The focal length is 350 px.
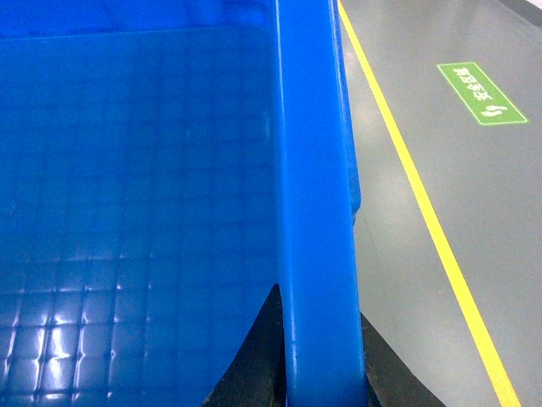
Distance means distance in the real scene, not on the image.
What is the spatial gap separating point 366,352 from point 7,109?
1.037 ft

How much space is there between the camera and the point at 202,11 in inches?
10.37

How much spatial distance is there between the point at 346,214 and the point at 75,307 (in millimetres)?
221

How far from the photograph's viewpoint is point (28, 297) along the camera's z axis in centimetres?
23.1

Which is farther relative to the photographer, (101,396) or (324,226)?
(101,396)

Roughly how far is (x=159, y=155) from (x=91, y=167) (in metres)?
0.05

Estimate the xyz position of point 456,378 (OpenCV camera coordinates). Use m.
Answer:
(0.593, 0.560, 1.075)

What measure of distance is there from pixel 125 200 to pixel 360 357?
222 millimetres

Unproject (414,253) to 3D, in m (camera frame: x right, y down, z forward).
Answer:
(0.555, 0.194, 1.321)

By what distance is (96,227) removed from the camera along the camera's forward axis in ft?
0.80

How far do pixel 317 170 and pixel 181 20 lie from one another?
0.25 metres

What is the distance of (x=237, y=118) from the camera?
10.24 inches

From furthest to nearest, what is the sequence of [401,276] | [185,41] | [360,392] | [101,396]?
[401,276], [185,41], [101,396], [360,392]

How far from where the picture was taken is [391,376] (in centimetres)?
6.3

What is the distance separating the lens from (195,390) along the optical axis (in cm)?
20.5

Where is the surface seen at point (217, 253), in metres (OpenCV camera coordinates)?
(-0.035, 0.033, 0.230)

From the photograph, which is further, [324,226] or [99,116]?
[99,116]

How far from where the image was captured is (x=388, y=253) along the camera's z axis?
1326mm

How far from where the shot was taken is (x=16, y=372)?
0.714 ft

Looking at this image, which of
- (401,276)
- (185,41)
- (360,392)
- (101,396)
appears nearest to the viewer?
(360,392)

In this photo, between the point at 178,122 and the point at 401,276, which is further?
the point at 401,276

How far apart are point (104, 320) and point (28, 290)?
5.9 centimetres

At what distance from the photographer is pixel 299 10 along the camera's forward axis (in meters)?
0.09
